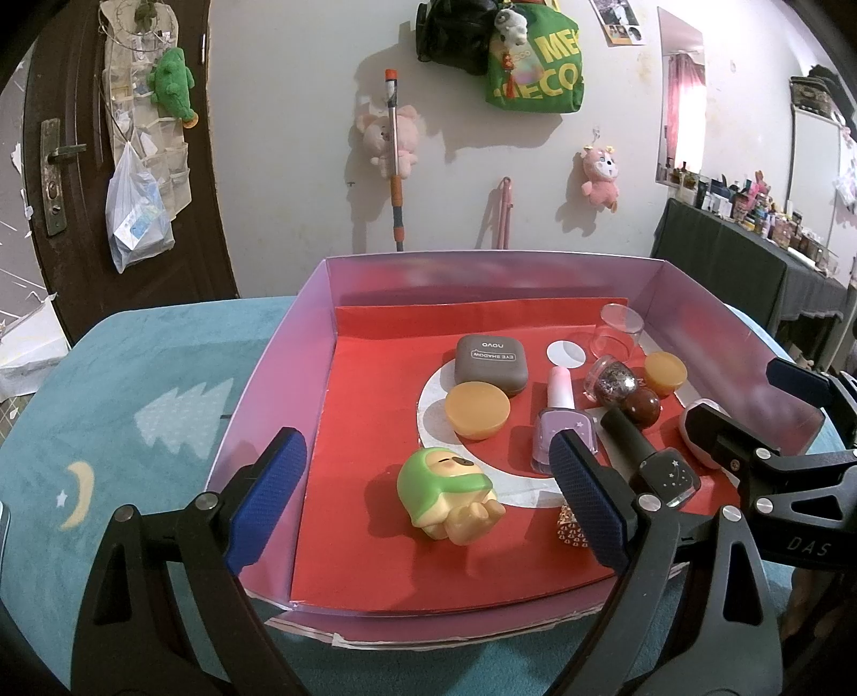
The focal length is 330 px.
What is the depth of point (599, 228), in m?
1.154
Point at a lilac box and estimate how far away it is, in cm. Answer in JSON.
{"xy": [689, 322], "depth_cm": 22.7}
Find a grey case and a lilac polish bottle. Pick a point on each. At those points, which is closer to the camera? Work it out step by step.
Grey case: at (495, 361), depth ≈ 21.1 cm
Lilac polish bottle: at (561, 416), depth ≈ 17.0 cm
Compare the depths: 17.0 < 21.1
Answer: lilac polish bottle
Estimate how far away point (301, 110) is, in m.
0.855
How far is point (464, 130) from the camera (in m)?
0.938
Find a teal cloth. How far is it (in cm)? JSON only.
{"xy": [162, 407], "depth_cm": 19.5}
